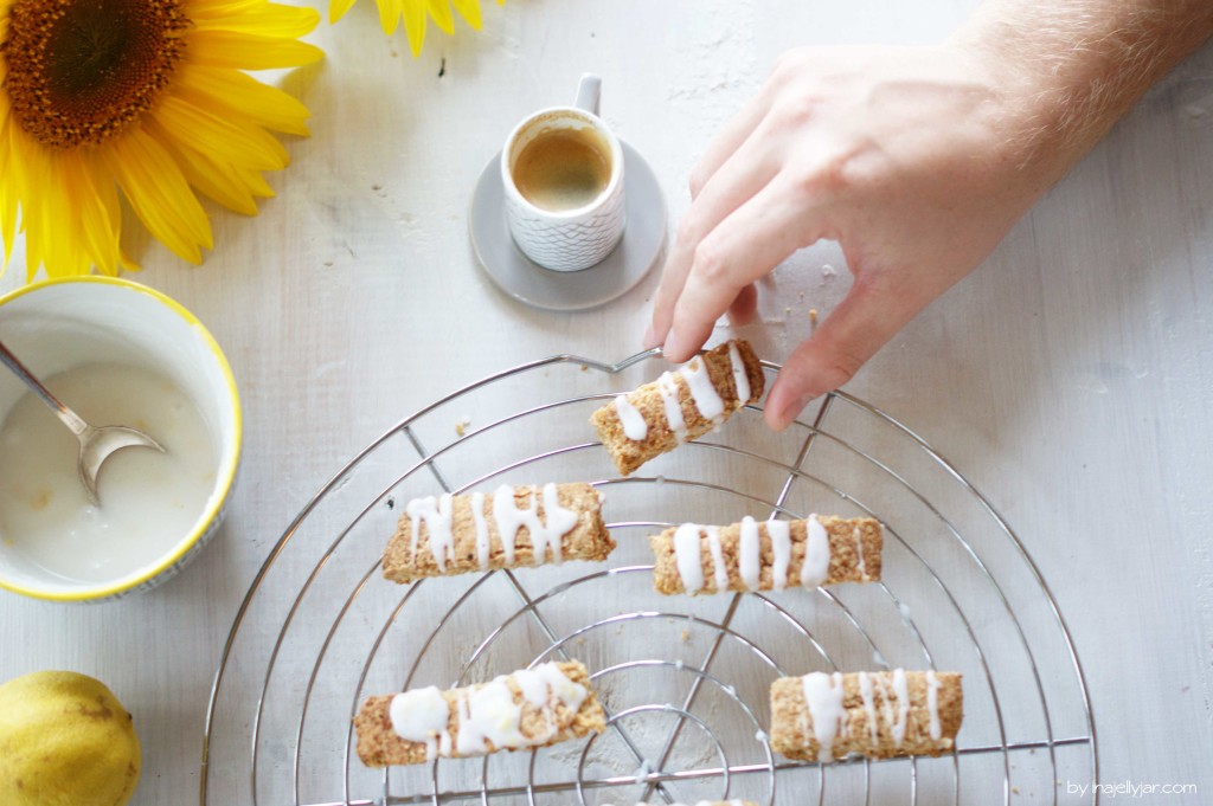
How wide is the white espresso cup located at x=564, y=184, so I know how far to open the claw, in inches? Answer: 2.1 in
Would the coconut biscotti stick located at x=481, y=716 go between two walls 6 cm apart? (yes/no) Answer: Yes
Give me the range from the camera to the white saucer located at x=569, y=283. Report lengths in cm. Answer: 70.9 cm
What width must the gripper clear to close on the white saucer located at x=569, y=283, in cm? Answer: 8.6 cm
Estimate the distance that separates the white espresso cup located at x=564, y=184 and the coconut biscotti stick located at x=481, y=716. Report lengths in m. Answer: 0.237 m
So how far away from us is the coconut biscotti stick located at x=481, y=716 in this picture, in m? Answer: 0.651 m
